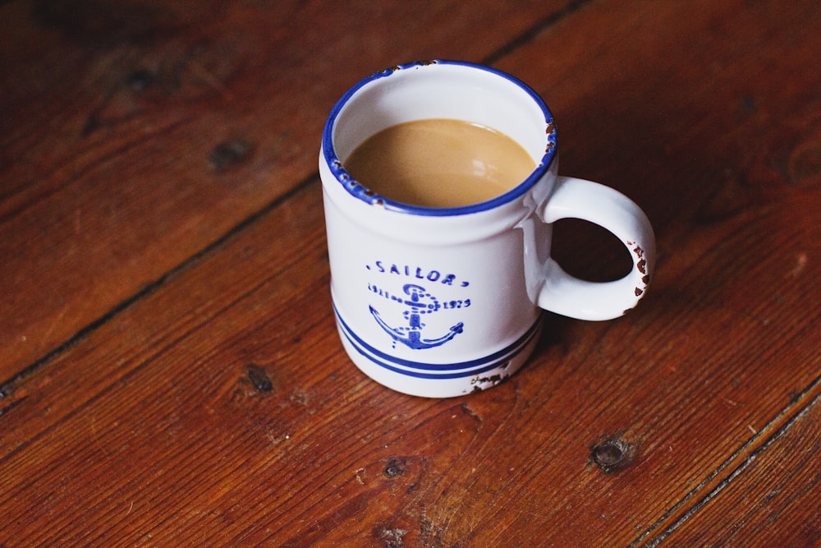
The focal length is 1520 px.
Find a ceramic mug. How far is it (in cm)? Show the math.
Location: (460, 255)
Edge pixels: (415, 62), (497, 383)
Apparent size = sqrt((497 - 415)^2 + (383 - 62)^2) = 331 px
True size ≈ 12.4 cm
Depth = focal length * true size / apparent size = 1520 * 12.4 / 331 = 56.9 cm
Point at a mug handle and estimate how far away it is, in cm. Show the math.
Location: (612, 221)
Edge pixels: (597, 320), (598, 185)
Apparent size = sqrt((598 - 597)^2 + (320 - 185)^2) = 135 px
True size ≈ 4.9 cm
Depth = focal length * true size / apparent size = 1520 * 4.9 / 135 = 55.2 cm
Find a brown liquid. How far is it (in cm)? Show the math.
Location: (440, 163)
Edge pixels: (345, 162), (534, 163)
Apparent size = sqrt((534 - 345)^2 + (163 - 162)^2) = 189 px
True size ≈ 7.4 cm
Depth = focal length * true size / apparent size = 1520 * 7.4 / 189 = 59.5 cm
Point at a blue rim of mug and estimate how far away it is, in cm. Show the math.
Location: (435, 210)
Edge pixels: (323, 153), (555, 146)
Apparent size = sqrt((555 - 323)^2 + (153 - 146)^2) = 232 px
True size ≈ 8.2 cm
Depth = focal length * true size / apparent size = 1520 * 8.2 / 232 = 53.7 cm
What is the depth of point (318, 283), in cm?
65.0
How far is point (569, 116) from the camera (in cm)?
70.1
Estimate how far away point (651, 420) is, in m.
0.602
